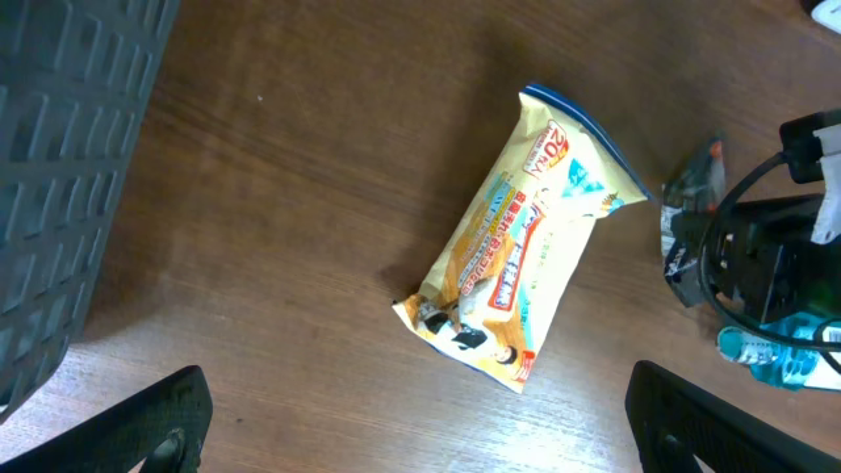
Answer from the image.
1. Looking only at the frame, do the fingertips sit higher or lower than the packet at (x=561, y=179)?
lower
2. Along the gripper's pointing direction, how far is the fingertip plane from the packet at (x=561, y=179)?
22.4 centimeters
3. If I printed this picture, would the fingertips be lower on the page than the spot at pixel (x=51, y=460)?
no
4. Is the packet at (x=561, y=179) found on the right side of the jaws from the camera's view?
yes
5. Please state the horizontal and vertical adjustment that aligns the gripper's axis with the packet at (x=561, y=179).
right by 10.1 centimeters; down by 2.6 centimeters
